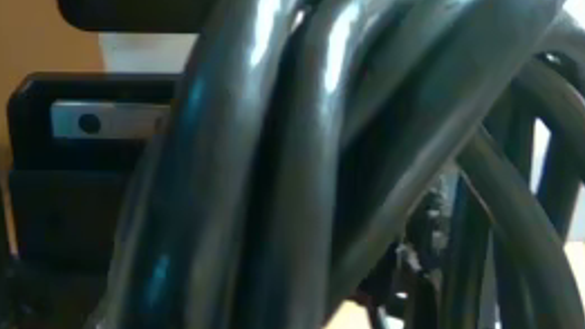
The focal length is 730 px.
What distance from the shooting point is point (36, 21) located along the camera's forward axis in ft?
2.60

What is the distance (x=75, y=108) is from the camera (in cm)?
18.1

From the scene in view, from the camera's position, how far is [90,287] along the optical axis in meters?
0.19

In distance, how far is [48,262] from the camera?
0.622ft

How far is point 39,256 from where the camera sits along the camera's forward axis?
0.19 meters

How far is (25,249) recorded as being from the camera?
0.19 m

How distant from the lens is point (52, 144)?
18.4 cm

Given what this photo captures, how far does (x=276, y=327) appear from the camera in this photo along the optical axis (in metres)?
0.06

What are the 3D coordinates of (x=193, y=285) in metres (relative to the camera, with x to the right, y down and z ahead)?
(-0.008, 0.010, 0.059)

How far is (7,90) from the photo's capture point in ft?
2.73
